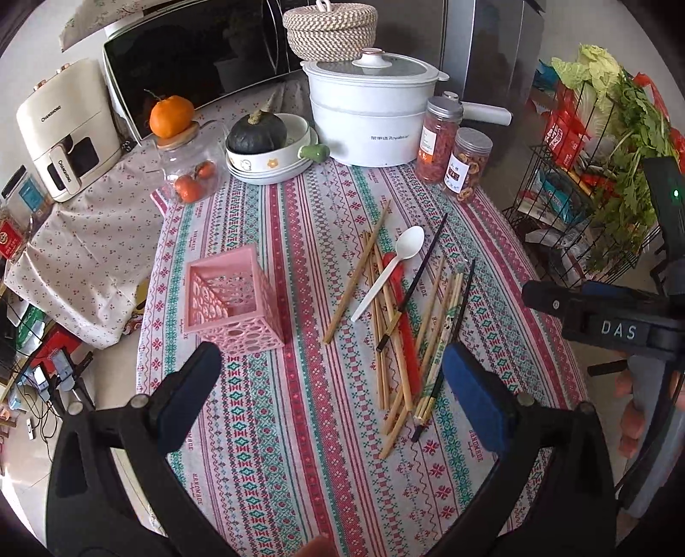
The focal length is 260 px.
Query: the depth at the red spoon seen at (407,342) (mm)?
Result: ~273 millimetres
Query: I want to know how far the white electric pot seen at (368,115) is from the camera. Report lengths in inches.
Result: ~13 inches
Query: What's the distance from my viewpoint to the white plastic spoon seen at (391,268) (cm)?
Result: ~32 centimetres
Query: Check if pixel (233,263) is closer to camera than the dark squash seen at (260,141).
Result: yes
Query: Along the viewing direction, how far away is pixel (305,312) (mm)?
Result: ~307 millimetres
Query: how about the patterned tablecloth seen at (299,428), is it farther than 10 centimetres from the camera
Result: yes
